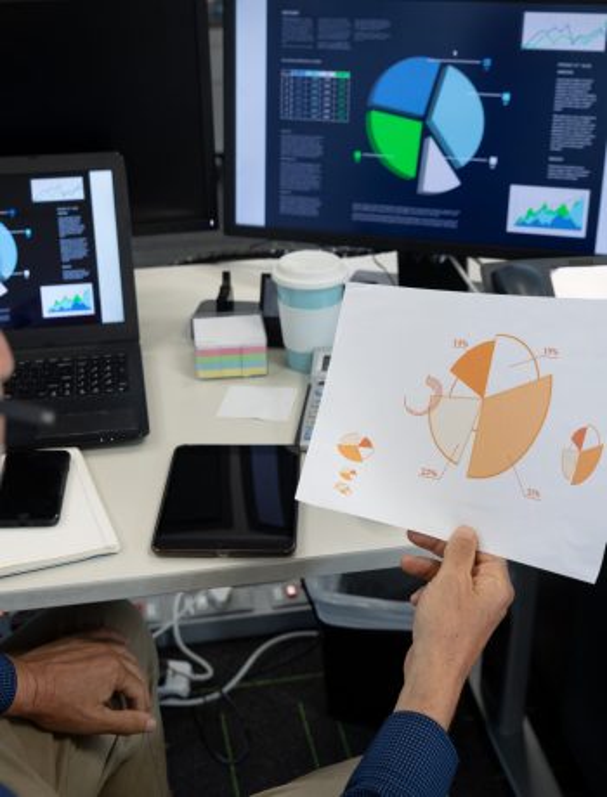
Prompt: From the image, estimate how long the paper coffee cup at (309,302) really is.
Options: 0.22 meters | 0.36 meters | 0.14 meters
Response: 0.14 meters

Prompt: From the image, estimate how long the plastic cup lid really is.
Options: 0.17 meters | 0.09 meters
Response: 0.09 meters

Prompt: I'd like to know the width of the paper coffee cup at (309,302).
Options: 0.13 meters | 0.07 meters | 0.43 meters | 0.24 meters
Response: 0.07 meters

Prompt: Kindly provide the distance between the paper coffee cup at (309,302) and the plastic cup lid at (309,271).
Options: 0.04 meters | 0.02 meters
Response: 0.04 meters

